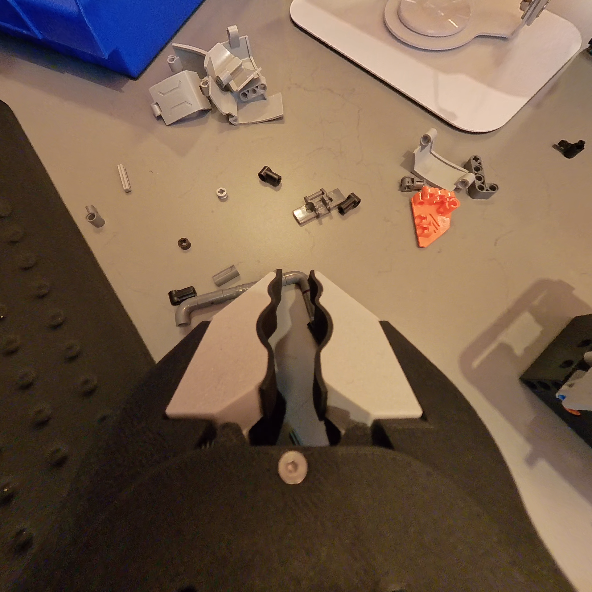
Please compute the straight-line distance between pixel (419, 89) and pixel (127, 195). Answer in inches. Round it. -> around 10 inches
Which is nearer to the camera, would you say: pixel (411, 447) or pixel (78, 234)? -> pixel (411, 447)
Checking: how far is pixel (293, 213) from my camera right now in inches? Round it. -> around 7 inches
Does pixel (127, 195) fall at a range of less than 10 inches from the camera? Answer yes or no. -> yes
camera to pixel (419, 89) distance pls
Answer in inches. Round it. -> around 8 inches
